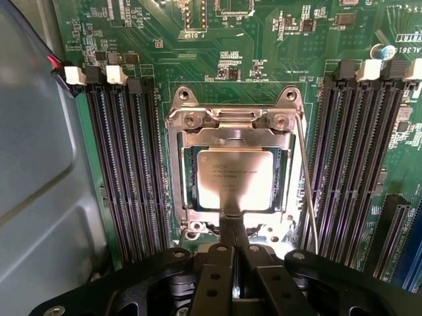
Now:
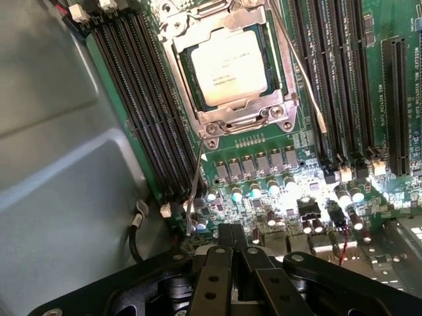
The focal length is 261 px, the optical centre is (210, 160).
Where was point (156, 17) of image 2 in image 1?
[169, 99]
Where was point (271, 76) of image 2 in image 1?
[275, 194]
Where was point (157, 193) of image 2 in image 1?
[117, 261]
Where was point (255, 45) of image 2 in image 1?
[269, 166]
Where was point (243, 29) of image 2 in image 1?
[262, 148]
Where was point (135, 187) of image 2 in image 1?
[93, 257]
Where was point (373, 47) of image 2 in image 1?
[378, 197]
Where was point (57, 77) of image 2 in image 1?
[28, 153]
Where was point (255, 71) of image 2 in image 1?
[261, 189]
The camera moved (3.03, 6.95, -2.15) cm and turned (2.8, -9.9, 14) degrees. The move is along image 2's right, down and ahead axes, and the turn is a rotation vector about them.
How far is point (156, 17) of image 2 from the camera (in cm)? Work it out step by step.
Same point in image 1: (169, 99)
Lens distortion: small
With the camera's turn undone = (169, 99) rotated by (-2.8, 9.9, -14) degrees = (203, 119)
Parallax in y = 119 - 17 = 102 px
Pixels from centre = 119 - 160 = -41 px
Depth = (focal length * move down - pixels from centre * move ahead) / parallax = (261 * 6.95 - (-41) * (-2.15)) / 102 = (1813.95 - 88.15) / 102 = 1725.8 / 102 = 16.9 cm
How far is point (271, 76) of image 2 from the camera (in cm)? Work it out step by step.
Same point in image 1: (275, 194)
Lens distortion: small
With the camera's turn undone = (275, 194) rotated by (-2.8, 9.9, -14) degrees = (334, 186)
Parallax in y = 186 - 76 = 110 px
Pixels from centre = 186 - 160 = 26 px
Depth = (focal length * move down - pixels from centre * move ahead) / parallax = (261 * 6.95 - 26 * (-2.15)) / 110 = (1813.95 - (-55.9)) / 110 = 1869.85 / 110 = 17.0 cm
